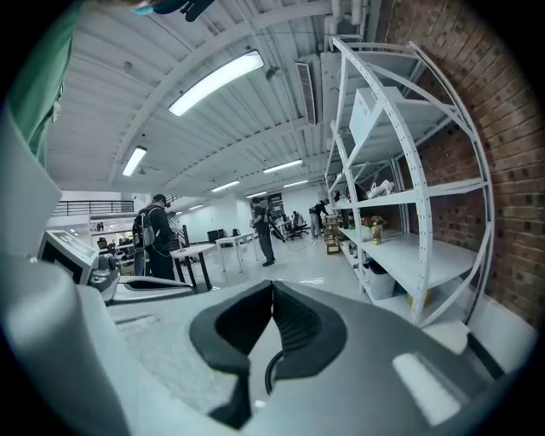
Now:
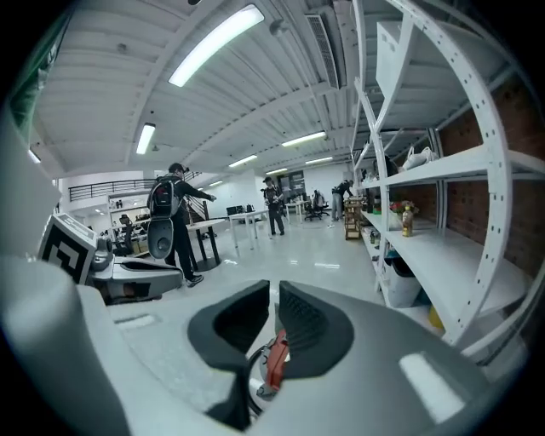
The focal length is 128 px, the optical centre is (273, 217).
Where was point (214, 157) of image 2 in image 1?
[197, 182]
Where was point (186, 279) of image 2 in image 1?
hidden
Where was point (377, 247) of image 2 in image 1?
[356, 256]
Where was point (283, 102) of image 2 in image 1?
[267, 134]
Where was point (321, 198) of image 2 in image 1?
[300, 218]
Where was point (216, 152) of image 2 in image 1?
[200, 176]
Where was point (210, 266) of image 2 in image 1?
[201, 291]
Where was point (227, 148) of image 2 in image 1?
[211, 174]
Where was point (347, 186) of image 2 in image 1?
[323, 206]
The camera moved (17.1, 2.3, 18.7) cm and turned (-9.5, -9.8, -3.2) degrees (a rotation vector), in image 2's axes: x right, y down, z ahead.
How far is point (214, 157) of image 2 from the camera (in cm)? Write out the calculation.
Same point in image 1: (197, 182)
Lens distortion: too large to triangulate
Depth by eye ≈ 411.8 cm
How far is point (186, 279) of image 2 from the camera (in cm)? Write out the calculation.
Same point in image 1: hidden, so can't triangulate
Depth by eye ≈ 147.4 cm
